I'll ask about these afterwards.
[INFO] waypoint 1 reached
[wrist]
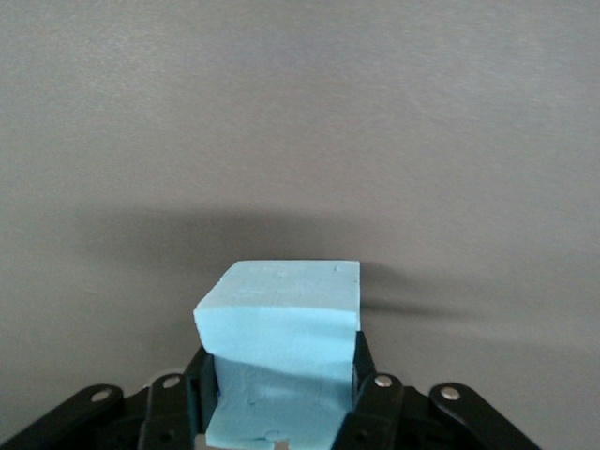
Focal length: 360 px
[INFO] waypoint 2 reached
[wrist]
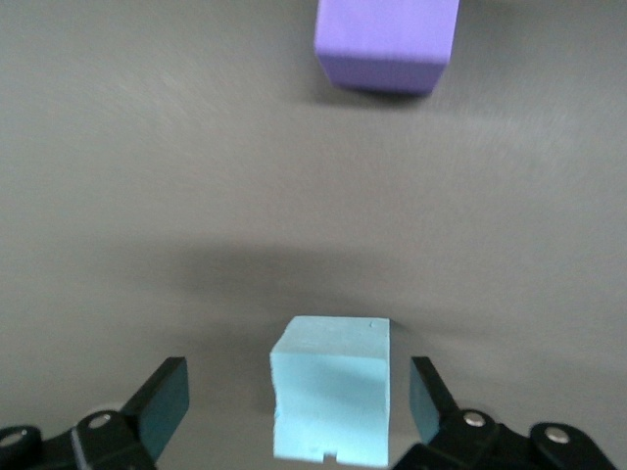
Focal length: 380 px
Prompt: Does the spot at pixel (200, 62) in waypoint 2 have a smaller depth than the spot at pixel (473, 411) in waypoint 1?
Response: no

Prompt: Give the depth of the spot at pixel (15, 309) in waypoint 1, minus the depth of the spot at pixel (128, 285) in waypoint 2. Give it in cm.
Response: -4.6

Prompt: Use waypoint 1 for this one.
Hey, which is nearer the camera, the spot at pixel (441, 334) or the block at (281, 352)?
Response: block at (281, 352)

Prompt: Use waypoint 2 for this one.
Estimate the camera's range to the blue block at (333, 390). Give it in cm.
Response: 18.3

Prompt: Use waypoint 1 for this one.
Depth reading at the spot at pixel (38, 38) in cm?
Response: 19.2

